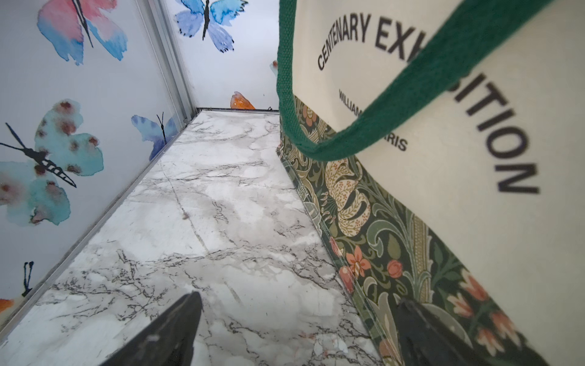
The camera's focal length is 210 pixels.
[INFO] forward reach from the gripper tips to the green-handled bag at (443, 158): 23 millimeters.
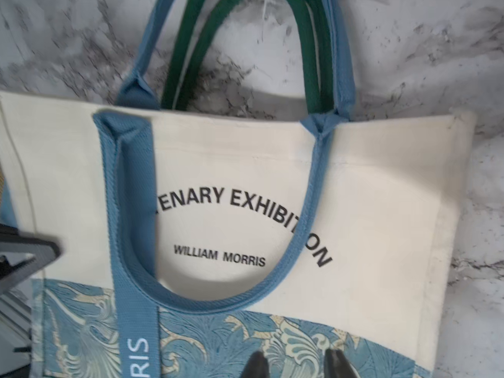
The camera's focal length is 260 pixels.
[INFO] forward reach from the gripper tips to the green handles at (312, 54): 179 millimeters.
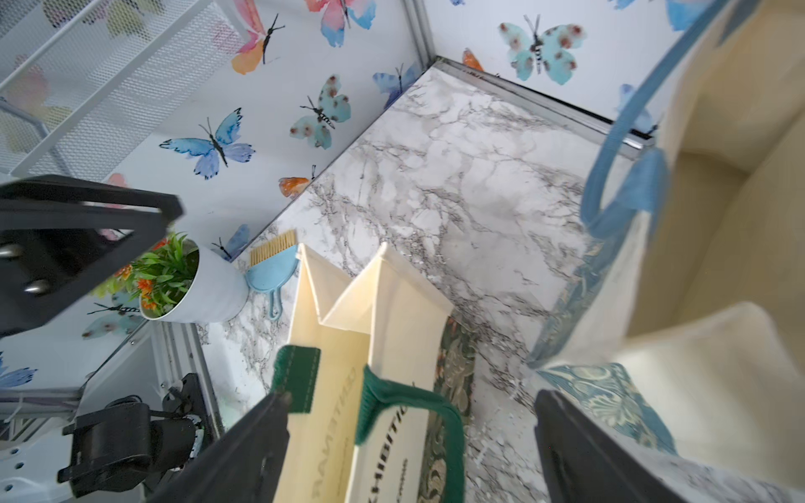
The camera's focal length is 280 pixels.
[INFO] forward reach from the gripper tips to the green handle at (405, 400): 51 millimeters.
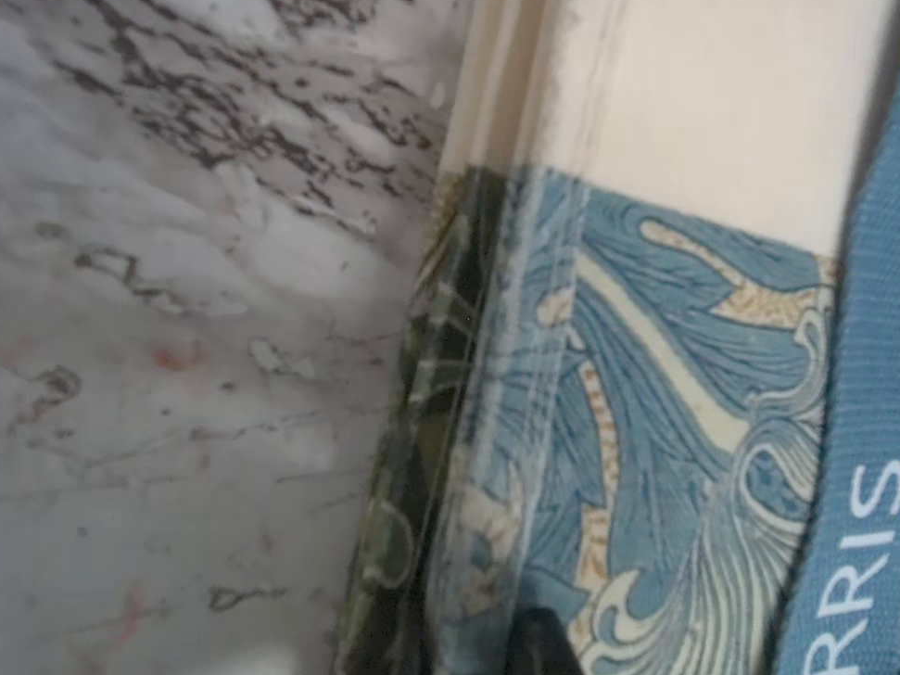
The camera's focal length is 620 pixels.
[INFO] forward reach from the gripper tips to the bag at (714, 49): 37 millimeters.
